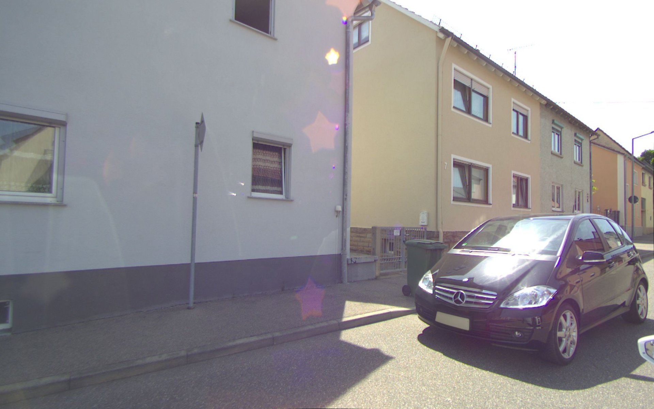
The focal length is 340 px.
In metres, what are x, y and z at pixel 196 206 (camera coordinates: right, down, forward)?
(-2.19, -0.02, 5.52)

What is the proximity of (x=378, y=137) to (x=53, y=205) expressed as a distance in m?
9.29

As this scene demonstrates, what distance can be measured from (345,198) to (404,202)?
142 inches

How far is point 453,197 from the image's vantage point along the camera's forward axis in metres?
10.7

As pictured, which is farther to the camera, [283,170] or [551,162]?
[551,162]

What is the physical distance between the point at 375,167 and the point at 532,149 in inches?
322

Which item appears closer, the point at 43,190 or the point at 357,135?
the point at 43,190

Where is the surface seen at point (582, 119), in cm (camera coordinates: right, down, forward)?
(1373, -454, 1820)

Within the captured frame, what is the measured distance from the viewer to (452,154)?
10.7m

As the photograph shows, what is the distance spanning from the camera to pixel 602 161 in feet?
86.3

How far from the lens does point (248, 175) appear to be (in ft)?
20.1

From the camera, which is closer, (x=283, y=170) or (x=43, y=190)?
(x=43, y=190)

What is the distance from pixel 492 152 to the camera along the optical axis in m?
12.4

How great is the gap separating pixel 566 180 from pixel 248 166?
18397 millimetres

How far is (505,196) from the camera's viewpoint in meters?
13.1

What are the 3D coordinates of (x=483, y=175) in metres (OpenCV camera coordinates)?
(5.61, -1.09, 12.21)

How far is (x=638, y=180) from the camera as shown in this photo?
102 ft

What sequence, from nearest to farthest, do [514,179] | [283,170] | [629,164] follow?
[283,170] < [514,179] < [629,164]

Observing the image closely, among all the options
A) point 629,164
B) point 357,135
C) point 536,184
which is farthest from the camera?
point 629,164

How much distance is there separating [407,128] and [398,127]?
0.41 metres

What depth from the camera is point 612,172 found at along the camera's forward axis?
84.8ft

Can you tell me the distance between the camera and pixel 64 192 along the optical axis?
4426 mm

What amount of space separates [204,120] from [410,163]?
22.4 feet
